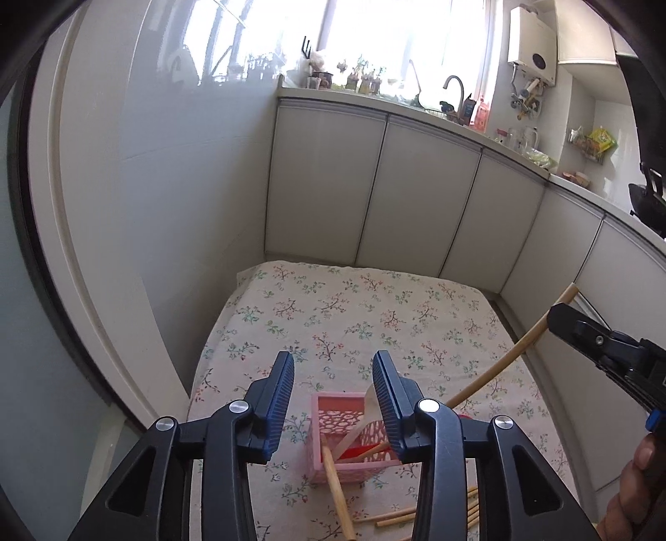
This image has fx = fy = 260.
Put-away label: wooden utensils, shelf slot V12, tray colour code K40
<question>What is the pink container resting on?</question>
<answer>The pink container is resting on a cloth with a floral pattern.</answer>
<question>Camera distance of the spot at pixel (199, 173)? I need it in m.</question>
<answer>0.413</answer>
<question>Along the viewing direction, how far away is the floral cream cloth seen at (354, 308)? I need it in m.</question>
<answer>0.501</answer>
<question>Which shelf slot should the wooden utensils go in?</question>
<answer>Slot V12</answer>
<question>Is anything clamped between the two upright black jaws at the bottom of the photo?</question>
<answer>No, the jaws are open and nothing appears to be clamped between them.</answer>
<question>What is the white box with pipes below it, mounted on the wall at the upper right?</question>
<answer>A wall-mounted water heater</answer>
